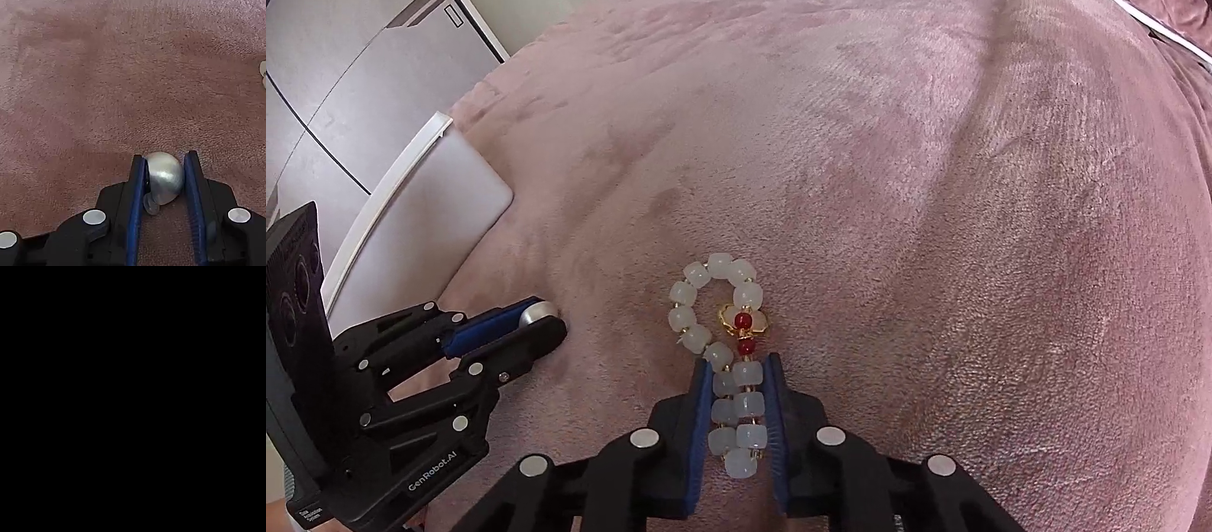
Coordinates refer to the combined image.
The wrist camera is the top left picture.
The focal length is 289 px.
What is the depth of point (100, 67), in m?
0.17
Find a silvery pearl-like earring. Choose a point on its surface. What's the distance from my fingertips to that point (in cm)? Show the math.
Where the fingertips would meet: pixel (159, 165), depth ≈ 13.1 cm
Silvery pearl-like earring: pixel (165, 180), depth ≈ 11.4 cm
Ahead = object depth - fingertip depth = 11.4 - 13.1 = -1.7 cm
Right of the fingertips ≈ 0.3 cm
Down from the fingertips ≈ 0.2 cm
Distance = sqrt(ahead^2 + right^2 + down^2) = sqrt((-1.7)^2 + 0.3^2 + 0.2^2) = 1.7 cm
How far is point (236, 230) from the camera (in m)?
0.07
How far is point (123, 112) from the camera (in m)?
0.15
